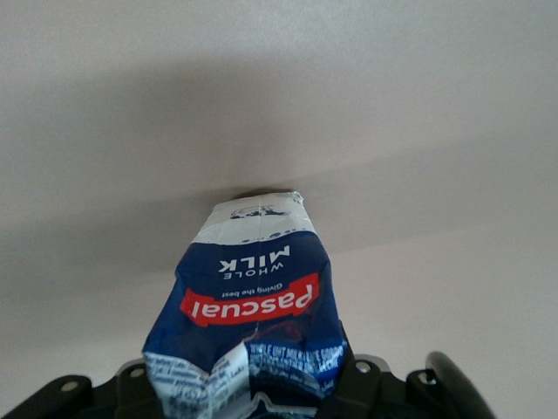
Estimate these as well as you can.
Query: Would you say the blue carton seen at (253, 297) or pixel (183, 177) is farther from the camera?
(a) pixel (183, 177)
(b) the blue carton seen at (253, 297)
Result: a
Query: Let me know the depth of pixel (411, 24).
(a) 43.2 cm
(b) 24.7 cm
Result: b
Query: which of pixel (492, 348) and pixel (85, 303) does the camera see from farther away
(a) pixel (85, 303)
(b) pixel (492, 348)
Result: b
